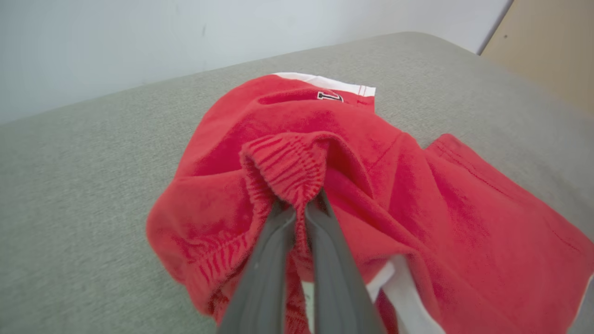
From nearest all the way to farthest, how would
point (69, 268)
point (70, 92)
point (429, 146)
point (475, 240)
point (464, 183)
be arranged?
point (69, 268), point (475, 240), point (464, 183), point (429, 146), point (70, 92)

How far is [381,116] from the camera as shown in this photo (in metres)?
0.246

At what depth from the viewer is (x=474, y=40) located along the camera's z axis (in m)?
0.939

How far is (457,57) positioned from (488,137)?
0.904 feet

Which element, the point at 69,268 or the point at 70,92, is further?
the point at 70,92

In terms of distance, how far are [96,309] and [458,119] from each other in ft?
1.191

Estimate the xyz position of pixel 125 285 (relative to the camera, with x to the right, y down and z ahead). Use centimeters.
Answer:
(-9.2, 5.7, 11.5)

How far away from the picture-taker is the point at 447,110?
0.915 ft

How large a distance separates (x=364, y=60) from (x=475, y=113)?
0.177m

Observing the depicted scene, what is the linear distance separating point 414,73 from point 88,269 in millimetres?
427

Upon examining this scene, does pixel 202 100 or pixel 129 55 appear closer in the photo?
pixel 202 100

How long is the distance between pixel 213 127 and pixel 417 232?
14.8cm

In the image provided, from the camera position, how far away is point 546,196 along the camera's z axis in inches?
7.89

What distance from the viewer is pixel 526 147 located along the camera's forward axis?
0.254 metres

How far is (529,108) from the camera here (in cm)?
32.4

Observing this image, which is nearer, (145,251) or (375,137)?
(145,251)

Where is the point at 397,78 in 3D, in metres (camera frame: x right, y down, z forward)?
(0.141, -0.143, 0.320)

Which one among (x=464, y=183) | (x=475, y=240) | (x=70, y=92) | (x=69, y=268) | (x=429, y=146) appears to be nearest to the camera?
(x=69, y=268)

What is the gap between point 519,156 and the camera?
239 millimetres

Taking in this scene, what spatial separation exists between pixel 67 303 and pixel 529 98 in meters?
0.583

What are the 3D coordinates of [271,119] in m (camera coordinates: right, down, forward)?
(-0.017, -0.036, 0.140)

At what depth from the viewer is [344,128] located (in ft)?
0.476

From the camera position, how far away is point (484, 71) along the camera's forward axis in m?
0.402
